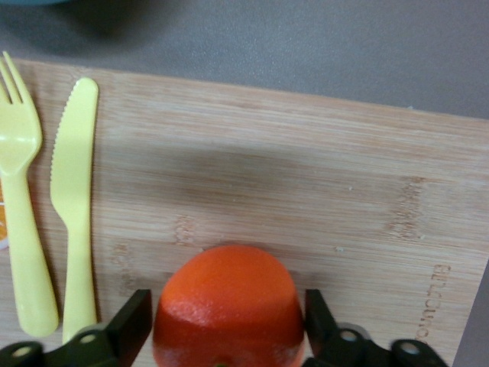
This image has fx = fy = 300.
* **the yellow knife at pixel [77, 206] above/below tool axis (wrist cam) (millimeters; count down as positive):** -51
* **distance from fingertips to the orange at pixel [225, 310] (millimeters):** 43
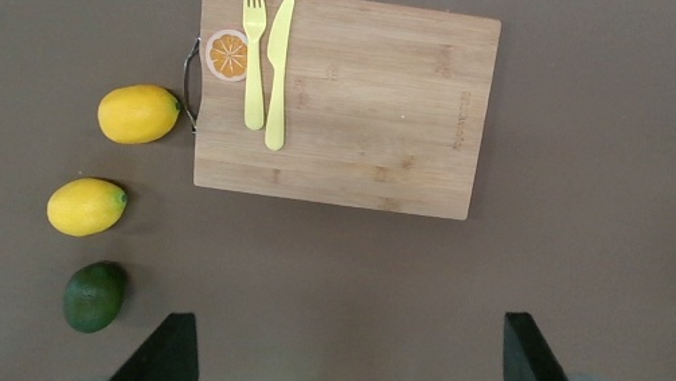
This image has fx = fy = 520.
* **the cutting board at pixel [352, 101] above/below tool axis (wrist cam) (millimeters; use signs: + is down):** -53
